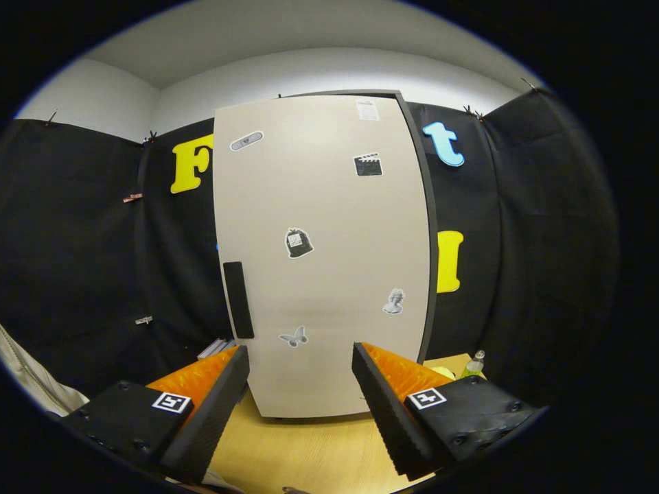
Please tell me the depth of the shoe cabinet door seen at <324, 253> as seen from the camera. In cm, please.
30.9 cm.

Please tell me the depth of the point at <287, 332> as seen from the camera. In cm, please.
31.5 cm.

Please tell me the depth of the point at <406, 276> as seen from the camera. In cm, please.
31.7 cm.

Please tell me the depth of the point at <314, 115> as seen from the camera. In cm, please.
29.3 cm.

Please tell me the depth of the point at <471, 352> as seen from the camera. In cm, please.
82.1 cm.

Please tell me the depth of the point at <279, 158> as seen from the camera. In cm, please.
29.7 cm.

